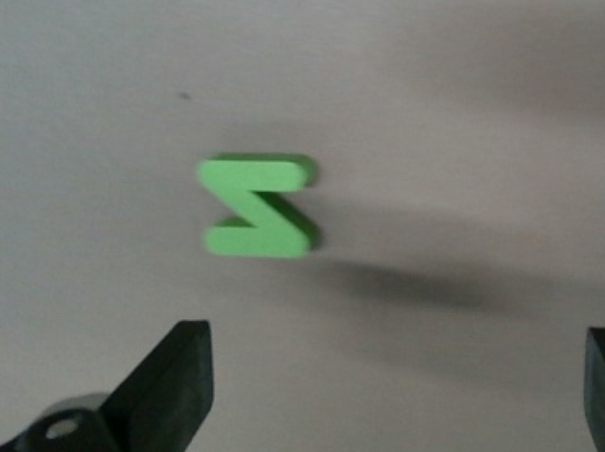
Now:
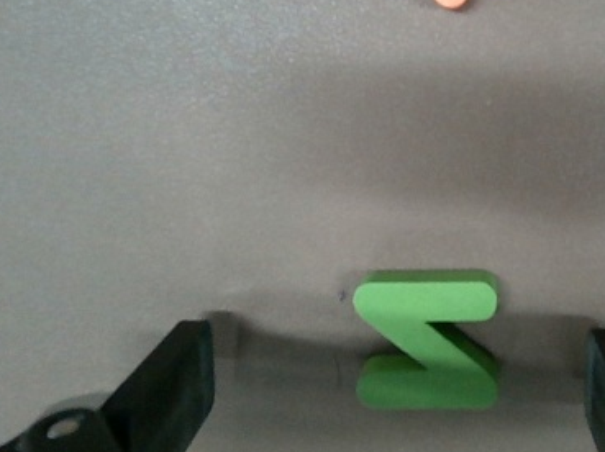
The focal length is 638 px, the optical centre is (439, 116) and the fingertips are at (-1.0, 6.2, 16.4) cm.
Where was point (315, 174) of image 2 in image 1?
[171, 75]
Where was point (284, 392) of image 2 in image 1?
[155, 240]
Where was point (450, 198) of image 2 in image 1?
[272, 97]
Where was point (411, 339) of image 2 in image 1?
[242, 204]
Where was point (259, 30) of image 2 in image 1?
out of view
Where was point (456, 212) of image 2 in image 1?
[278, 107]
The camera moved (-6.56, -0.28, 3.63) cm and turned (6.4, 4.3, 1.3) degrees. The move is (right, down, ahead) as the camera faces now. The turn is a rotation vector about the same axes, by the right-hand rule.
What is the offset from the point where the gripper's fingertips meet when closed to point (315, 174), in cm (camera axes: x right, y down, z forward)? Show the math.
In image 1: (171, 75)
Lens distortion: small
Without the rotation = (171, 75) rotated by (-6.4, -4.3, -1.3) degrees = (113, 153)
Disparity in x = 113 − 315 = -202 px
Pixels from centre = 113 − 439 = -326 px
Depth = (focal length × move right − pixels from centre × move ahead) / disparity = (638 × (-6.56) − (-326) × 3.63) / (-202) = (-4185.28 − (-1183.38)) / (-202) = -3001.9 / (-202) = 14.9 cm
Right of the camera = (x − centre x) × depth / focal length = (315 − 439) × 14.9 / 638 = -2.9 cm
Down from the camera = (y − centre y) × depth / focal length = (174 − 116) × 14.9 / 638 = 1.4 cm
From the fingertips = (right, down, depth) − fingertips = (-2.9, 1.4, 14.9) − (-1.0, 6.2, 16.4) = (-1.9, -4.8, -1.5) cm
Between the fingers? no
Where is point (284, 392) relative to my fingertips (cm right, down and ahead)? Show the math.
In image 1: (155, 240)
Lens distortion: small
Without the rotation = (155, 240) rotated by (-6.4, -4.3, -1.3) degrees = (90, 330)
Disparity in x = 90 − 284 = -194 px
Pixels from centre = 90 − 439 = -349 px
Depth = (focal length × move right − pixels from centre × move ahead) / disparity = (638 × (-6.56) − (-349) × 3.63) / (-194) = (-4185.28 − (-1266.87)) / (-194) = -2918.41 / (-194) = 15.0 cm
Right of the camera = (x − centre x) × depth / focal length = (284 − 439) × 15.0 / 638 = -3.6 cm
Down from the camera = (y − centre y) × depth / focal length = (392 − 116) × 15.0 / 638 = 6.5 cm
From the fingertips = (right, down, depth) − fingertips = (-3.6, 6.5, 15.0) − (-1.0, 6.2, 16.4) = (-2.6, 0.3, -1.4) cm
Between the fingers? maybe
